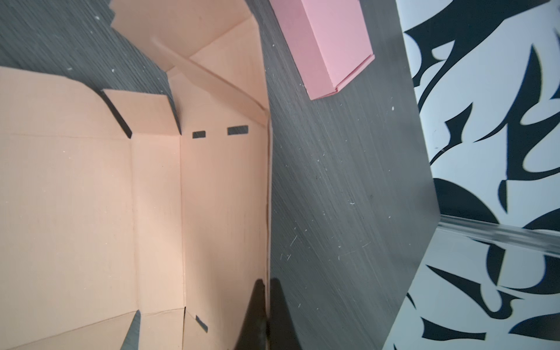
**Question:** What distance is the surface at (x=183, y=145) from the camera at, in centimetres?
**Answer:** 17.0 centimetres

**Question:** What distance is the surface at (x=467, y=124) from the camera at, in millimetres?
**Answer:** 452 millimetres

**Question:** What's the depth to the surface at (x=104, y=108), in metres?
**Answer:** 0.146 metres

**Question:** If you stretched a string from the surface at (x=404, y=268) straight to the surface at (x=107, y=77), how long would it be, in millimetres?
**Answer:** 615 millimetres

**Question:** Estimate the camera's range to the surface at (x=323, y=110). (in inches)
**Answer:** 11.3 inches

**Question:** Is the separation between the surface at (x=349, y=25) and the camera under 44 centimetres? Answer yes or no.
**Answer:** yes

